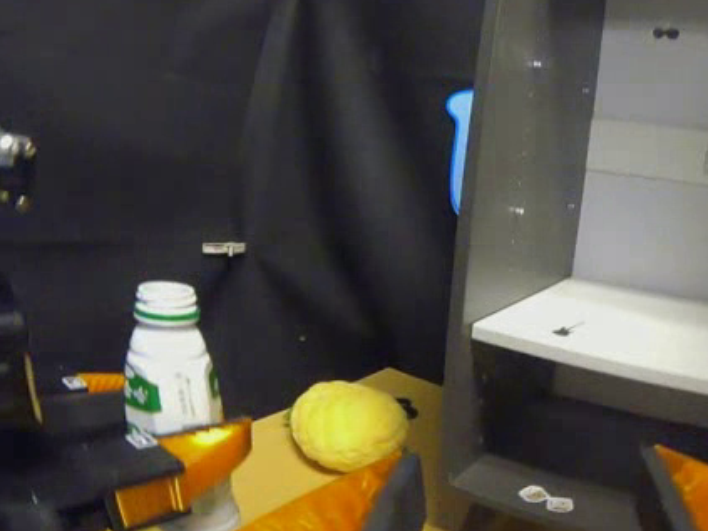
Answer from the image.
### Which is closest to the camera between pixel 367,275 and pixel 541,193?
pixel 541,193

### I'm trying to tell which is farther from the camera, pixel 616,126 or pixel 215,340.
pixel 215,340

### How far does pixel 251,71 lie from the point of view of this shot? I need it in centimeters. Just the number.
118.5

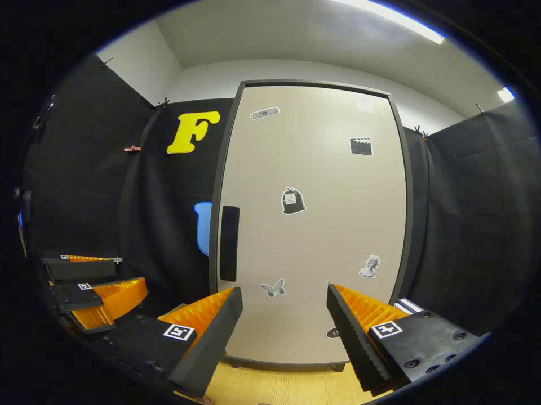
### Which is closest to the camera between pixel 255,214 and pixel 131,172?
pixel 255,214

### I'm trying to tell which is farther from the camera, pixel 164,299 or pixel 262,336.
pixel 164,299

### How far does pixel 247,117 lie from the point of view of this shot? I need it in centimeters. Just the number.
35.2

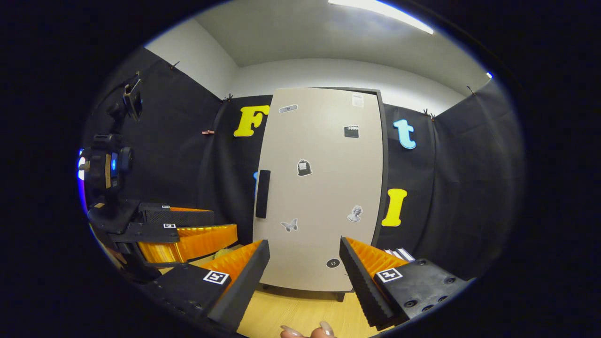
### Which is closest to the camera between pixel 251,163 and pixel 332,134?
pixel 332,134

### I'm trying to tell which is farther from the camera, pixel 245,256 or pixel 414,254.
pixel 414,254

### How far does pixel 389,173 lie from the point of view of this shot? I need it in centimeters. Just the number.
92.1

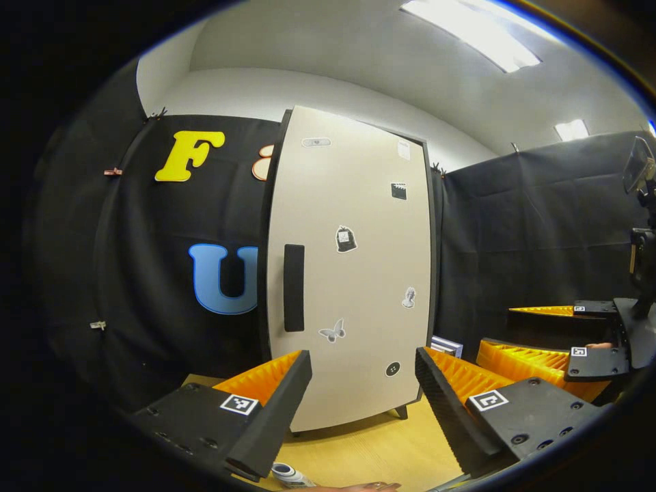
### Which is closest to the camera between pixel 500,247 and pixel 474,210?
pixel 500,247

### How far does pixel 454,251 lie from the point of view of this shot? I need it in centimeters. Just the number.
126.5

